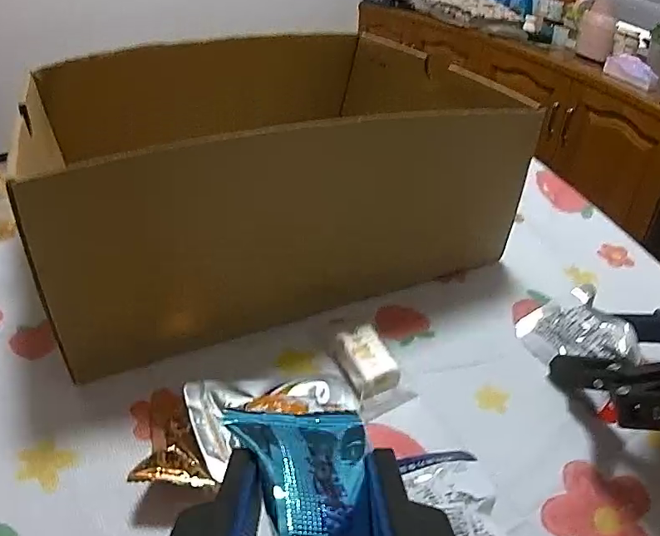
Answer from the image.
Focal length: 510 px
Query: Pixel (217, 296): more than 16cm from the lens or not?
(a) Yes
(b) No
Result: (a) Yes
Query: depth of pixel (177, 153)
(a) 43cm
(b) 20cm
(c) 9cm
(d) 95cm
Result: (b) 20cm
Query: For this image, is the camera closer to pixel (455, 32) or not, when compared with pixel (506, 524)?
(a) Yes
(b) No
Result: (b) No
Query: Estimate the distance from the camera to pixel (637, 20).
(a) 243cm
(b) 146cm
Result: (b) 146cm
Query: Judging from the image, how far is pixel (506, 524) from pixel (637, 20)?
(a) 195cm
(b) 318cm
(c) 519cm
(d) 119cm
Result: (a) 195cm
Query: Estimate the distance from the camera to pixel (271, 384).
(a) 26cm
(b) 58cm
(c) 39cm
(d) 87cm
Result: (a) 26cm
Query: Find the real distance, not the image one, between pixel (271, 384) and pixel (455, 32).
(a) 179cm
(b) 372cm
Result: (a) 179cm
Query: what depth is pixel (594, 443) at
(a) 24cm
(b) 7cm
(c) 10cm
(d) 16cm
Result: (a) 24cm
